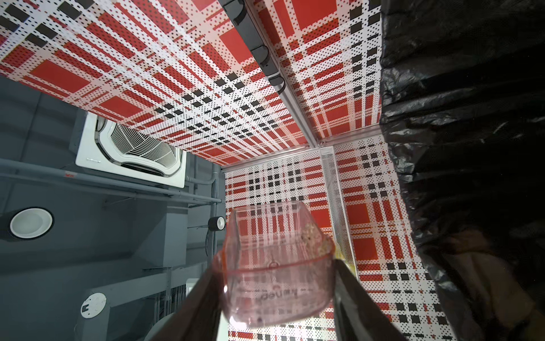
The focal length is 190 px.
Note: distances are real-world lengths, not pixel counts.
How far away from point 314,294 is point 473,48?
209 mm

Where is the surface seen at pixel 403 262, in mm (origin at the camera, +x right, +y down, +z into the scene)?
(435, 297, 643)

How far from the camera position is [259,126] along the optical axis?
67.2cm

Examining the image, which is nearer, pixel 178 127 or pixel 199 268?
pixel 178 127

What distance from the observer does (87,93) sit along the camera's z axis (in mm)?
445

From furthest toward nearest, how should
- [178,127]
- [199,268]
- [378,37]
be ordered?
[199,268]
[178,127]
[378,37]

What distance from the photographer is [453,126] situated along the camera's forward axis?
6.66 inches

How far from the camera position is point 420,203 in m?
0.18

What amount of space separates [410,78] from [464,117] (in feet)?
0.18

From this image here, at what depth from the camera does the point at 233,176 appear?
99.7 centimetres

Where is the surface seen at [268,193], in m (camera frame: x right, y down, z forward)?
(-0.029, 0.113, 0.897)

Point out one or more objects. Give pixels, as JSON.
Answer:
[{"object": "clear pencil sharpener tray", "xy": [277, 265]}]

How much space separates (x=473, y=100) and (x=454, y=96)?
0.01m

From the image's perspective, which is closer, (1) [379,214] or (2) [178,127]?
(2) [178,127]

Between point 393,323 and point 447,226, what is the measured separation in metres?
0.66

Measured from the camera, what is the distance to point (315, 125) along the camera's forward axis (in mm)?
710

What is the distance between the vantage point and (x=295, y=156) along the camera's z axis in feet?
2.91

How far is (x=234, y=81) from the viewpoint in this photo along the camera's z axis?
0.46 metres
